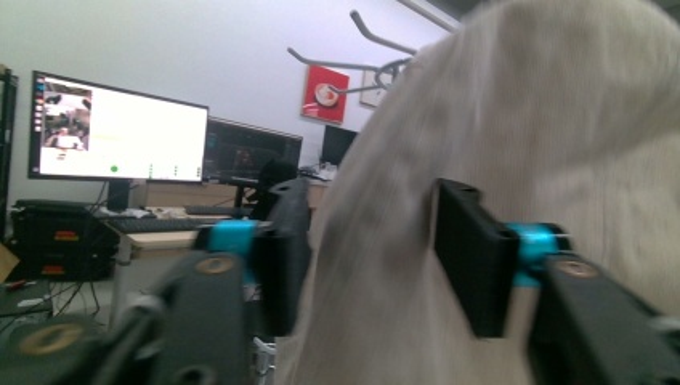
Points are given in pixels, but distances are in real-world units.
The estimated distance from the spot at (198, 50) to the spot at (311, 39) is 1.02 m.
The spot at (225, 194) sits 2.43 m from the camera.
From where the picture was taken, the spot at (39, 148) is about 1.18 m away.
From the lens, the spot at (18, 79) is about 2.14 m away.
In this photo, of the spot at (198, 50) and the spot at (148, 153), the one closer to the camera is the spot at (148, 153).
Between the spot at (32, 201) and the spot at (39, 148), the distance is 1.24 m.
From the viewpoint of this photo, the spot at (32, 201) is 2.09 m away.
